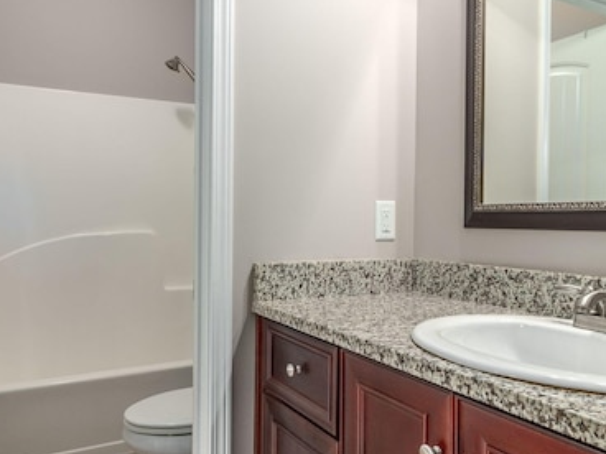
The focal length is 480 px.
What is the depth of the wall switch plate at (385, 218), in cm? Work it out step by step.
Edges: (385, 200), (385, 241)
Real span ≈ 12.9 cm
Span in the image = 241 − 200 = 41 px
Distance = focal length × real span ÷ span in the image = 480 × 12.9 ÷ 41 = 151.0 cm
